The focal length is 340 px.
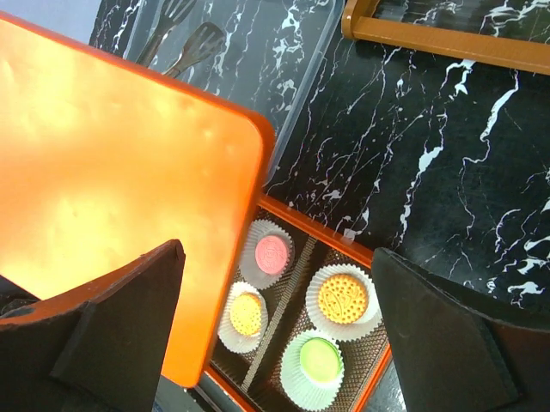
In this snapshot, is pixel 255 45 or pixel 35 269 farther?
pixel 255 45

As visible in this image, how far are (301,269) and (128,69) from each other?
233mm

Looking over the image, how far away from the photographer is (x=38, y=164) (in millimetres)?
221

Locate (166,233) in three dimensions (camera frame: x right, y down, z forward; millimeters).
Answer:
(-66, 14, 199)

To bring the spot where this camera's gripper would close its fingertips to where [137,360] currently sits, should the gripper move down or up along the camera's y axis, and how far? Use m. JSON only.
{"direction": "down", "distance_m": 0.027}

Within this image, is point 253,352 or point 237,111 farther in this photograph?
point 253,352

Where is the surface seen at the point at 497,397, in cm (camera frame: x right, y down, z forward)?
(4.2, 3.7, 6.4)

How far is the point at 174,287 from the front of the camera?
137 millimetres

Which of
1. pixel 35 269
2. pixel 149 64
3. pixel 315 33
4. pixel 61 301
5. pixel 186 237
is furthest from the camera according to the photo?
pixel 149 64

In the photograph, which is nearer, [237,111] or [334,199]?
[237,111]

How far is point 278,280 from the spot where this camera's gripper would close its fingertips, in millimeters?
223

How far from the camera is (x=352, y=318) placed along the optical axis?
32.0 centimetres

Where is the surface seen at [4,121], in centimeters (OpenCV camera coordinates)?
(-18.0, -5.8, 21.9)

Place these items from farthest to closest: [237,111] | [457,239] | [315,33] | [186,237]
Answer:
[315,33] → [457,239] → [186,237] → [237,111]

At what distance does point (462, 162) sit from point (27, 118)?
340 mm

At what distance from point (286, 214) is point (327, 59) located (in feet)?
0.62

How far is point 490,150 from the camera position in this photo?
292 millimetres

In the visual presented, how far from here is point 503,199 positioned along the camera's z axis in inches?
11.20

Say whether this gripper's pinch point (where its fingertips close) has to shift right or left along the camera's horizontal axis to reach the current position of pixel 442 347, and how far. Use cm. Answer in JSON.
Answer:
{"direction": "right", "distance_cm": 4.3}

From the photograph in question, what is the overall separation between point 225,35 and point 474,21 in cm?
31.6

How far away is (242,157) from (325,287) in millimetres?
210

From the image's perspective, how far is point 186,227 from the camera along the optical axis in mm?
191

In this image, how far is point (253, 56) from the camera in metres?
0.45

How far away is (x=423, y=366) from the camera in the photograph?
9.5cm

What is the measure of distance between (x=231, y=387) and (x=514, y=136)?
36.5cm

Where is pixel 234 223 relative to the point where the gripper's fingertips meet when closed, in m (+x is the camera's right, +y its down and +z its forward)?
(-0.021, -0.012, 0.027)

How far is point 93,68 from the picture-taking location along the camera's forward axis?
0.18 m
